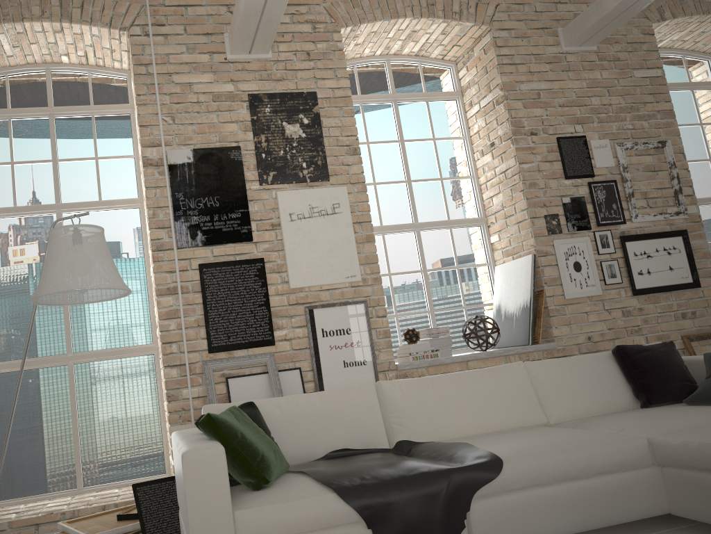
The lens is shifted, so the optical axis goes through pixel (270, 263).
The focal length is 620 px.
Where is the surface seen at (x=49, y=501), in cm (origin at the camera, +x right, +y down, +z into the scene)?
(-167, 180, 469)

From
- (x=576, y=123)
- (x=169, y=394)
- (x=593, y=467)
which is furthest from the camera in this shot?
(x=576, y=123)

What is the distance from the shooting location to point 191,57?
5.02 m

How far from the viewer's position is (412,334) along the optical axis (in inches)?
200

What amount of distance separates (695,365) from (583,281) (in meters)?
1.69

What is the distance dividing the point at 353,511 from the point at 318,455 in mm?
764

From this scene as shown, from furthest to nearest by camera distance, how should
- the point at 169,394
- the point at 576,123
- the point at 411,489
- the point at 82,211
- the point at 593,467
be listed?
the point at 576,123 → the point at 82,211 → the point at 169,394 → the point at 593,467 → the point at 411,489

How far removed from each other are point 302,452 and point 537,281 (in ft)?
10.1

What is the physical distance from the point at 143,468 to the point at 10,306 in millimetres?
1703

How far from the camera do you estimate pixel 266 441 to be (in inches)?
112

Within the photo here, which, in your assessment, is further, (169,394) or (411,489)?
(169,394)

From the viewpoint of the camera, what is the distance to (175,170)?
4.79 m

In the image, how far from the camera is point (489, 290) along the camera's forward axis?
5907 millimetres

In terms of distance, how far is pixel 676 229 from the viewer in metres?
5.61

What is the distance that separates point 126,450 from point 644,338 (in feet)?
14.7

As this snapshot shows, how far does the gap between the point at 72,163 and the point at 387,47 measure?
3.16 metres

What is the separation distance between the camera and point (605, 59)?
229 inches

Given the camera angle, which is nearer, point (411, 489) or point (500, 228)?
point (411, 489)

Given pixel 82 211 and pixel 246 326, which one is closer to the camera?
pixel 246 326

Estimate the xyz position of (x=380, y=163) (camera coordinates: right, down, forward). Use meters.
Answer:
(1.06, -0.96, 5.94)

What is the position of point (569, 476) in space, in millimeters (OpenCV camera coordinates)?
(1309, 929, 2705)

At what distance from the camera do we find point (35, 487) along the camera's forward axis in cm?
483

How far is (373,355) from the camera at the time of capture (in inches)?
190
